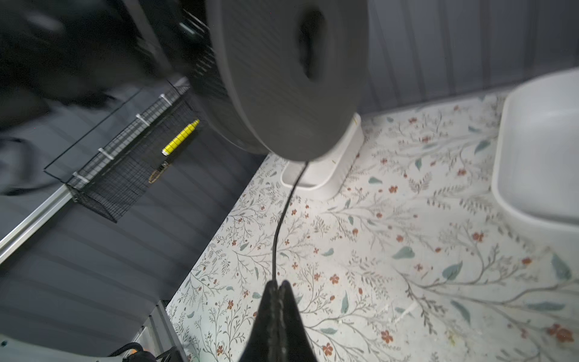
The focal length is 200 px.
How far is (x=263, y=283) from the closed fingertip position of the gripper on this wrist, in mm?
393

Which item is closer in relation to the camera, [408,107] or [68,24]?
[68,24]

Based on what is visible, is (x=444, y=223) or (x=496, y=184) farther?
(x=444, y=223)

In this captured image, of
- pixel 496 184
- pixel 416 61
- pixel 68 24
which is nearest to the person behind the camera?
pixel 68 24

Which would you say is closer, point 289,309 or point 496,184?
point 289,309

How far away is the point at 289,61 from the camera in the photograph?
0.157m

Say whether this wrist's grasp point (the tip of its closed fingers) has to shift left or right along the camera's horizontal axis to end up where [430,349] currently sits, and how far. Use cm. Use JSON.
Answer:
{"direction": "right", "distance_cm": 18.5}

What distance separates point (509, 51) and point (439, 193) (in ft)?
0.977

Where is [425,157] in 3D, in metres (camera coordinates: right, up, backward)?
(0.295, 0.037, -0.407)

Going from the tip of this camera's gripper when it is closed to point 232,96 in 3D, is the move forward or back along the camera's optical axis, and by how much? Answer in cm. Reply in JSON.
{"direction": "forward", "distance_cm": 4.2}

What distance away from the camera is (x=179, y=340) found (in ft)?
1.599

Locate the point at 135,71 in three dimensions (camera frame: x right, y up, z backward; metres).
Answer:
(-0.094, 0.064, -0.133)

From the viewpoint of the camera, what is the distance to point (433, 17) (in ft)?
1.322

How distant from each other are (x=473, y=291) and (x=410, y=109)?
0.405 m

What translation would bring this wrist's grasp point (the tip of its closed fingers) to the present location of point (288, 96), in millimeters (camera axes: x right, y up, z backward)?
(9, 111, -71)

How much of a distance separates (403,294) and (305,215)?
0.247 m

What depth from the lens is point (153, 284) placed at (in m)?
0.632

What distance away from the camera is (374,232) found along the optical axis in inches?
14.68

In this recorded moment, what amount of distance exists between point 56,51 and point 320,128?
0.609ft

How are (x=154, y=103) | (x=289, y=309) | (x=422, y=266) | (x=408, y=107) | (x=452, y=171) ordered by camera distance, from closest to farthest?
1. (x=289, y=309)
2. (x=422, y=266)
3. (x=452, y=171)
4. (x=408, y=107)
5. (x=154, y=103)

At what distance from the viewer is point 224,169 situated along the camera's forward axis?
771 mm

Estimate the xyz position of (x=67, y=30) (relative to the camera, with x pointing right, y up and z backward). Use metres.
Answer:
(-0.110, 0.071, -0.105)

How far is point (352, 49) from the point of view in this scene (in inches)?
8.19

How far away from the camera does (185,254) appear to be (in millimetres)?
691

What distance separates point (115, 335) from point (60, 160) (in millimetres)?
471

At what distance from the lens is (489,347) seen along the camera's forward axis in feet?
0.727

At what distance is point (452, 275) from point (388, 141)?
298 millimetres
